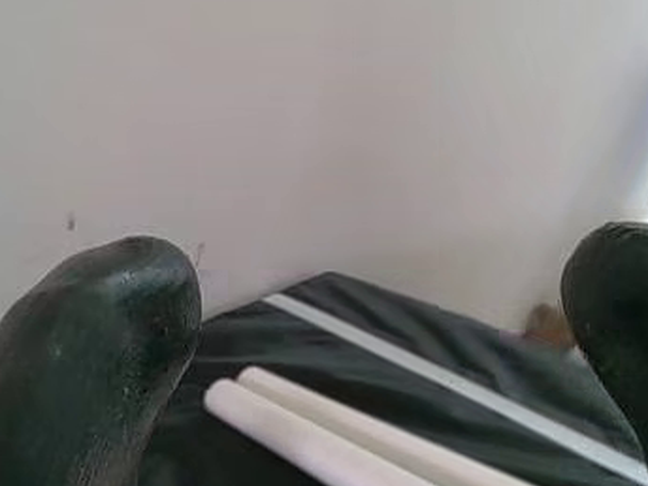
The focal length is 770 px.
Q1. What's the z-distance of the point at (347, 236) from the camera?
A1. The point at (347, 236) is at a depth of 79.0 centimetres.

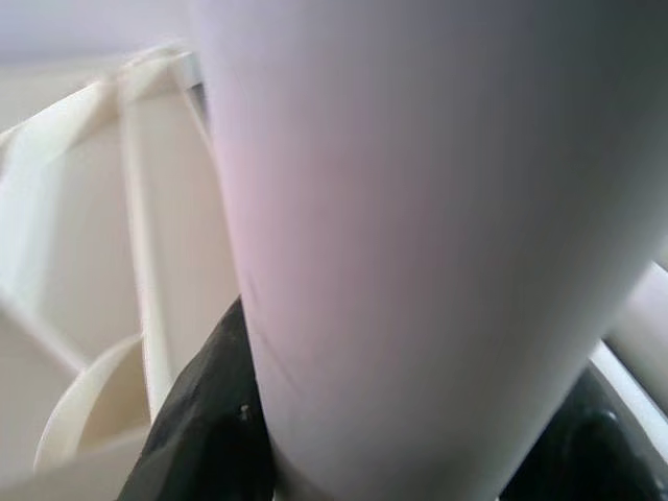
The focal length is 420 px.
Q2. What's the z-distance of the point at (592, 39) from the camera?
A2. The point at (592, 39) is at a depth of 3.8 centimetres.

